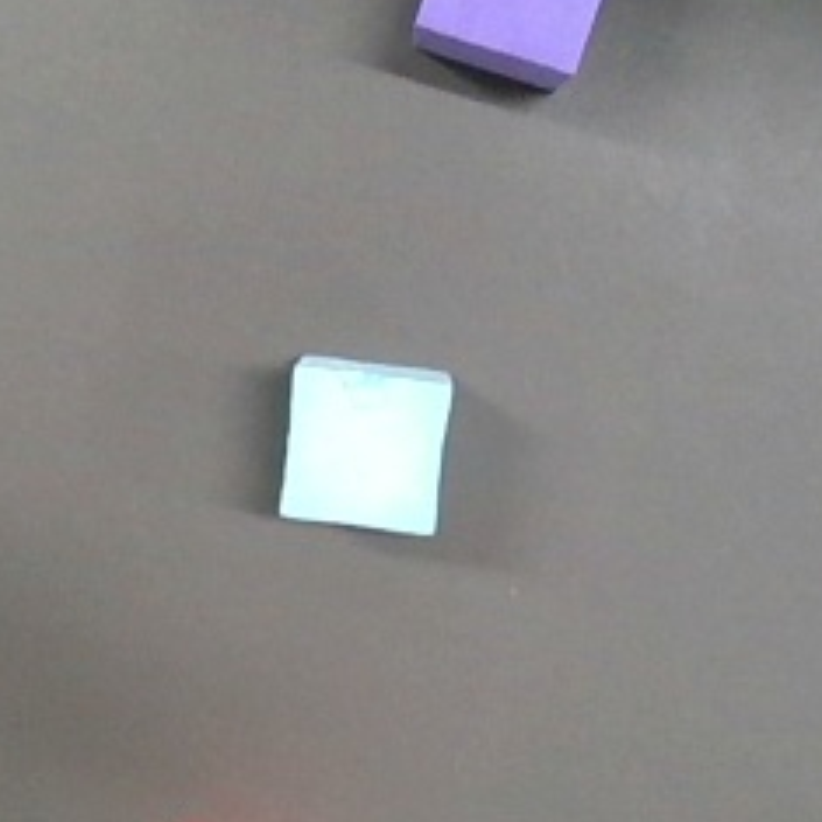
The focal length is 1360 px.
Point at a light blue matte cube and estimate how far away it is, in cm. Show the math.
Location: (365, 442)
Opposite edges: (355, 527), (375, 364)
Size in pixels = sqrt((375 - 355)^2 + (527 - 364)^2) = 164 px
True size: about 6.5 cm
Depth = focal length * true size / size in pixels = 1360 * 6.5 / 164 = 53.9 cm
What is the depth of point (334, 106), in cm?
55.7
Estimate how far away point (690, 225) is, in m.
0.551
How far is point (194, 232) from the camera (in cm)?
57.2
